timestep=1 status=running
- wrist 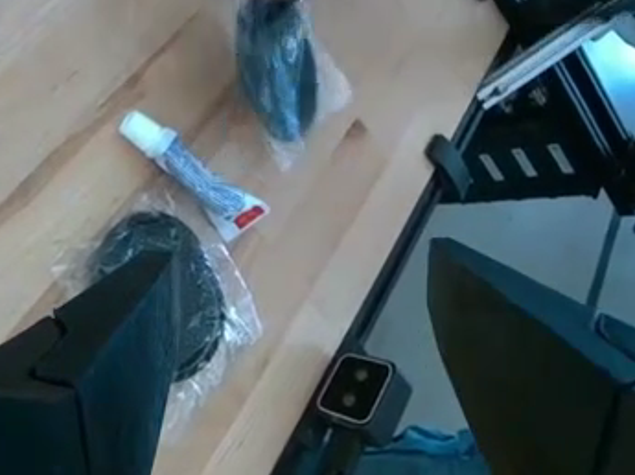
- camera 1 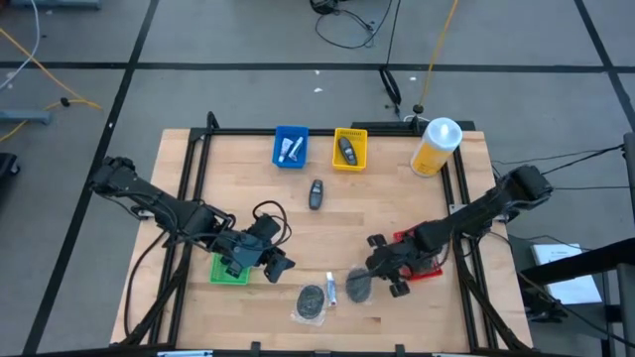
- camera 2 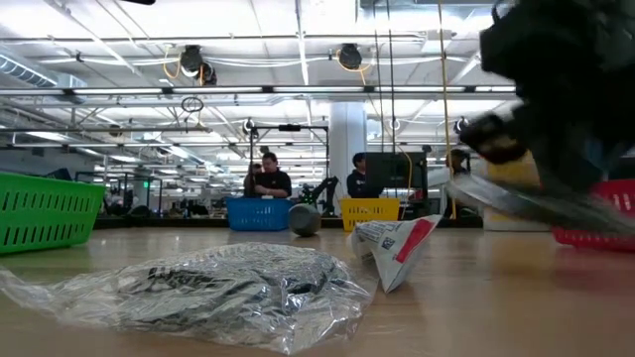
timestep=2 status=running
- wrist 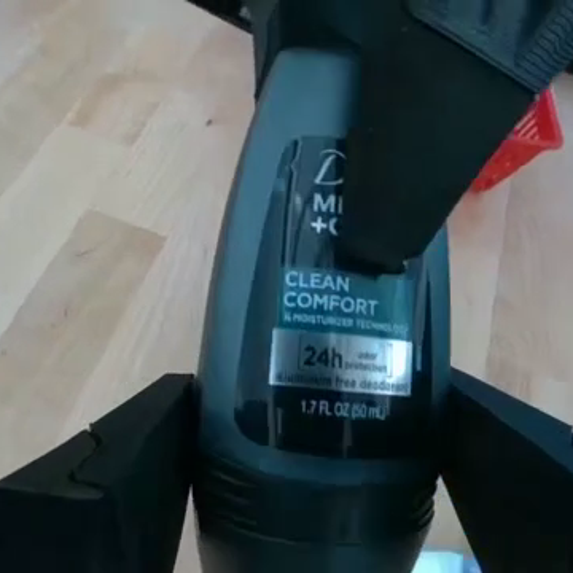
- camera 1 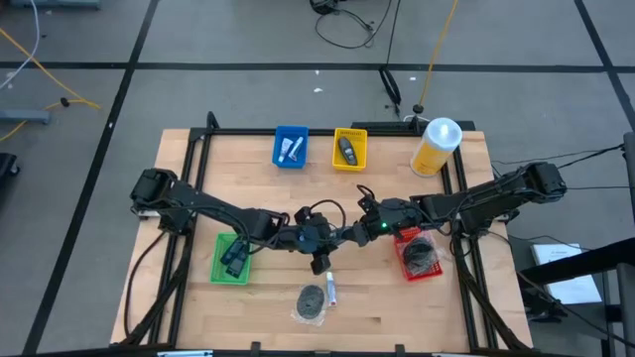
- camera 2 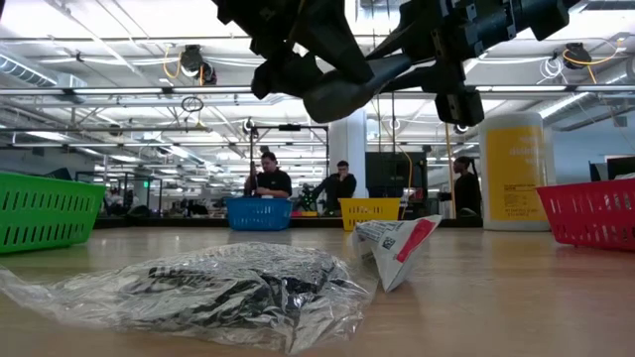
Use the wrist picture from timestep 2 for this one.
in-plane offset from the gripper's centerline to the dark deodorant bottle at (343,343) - 0.1 in to the right, 0.8 in up
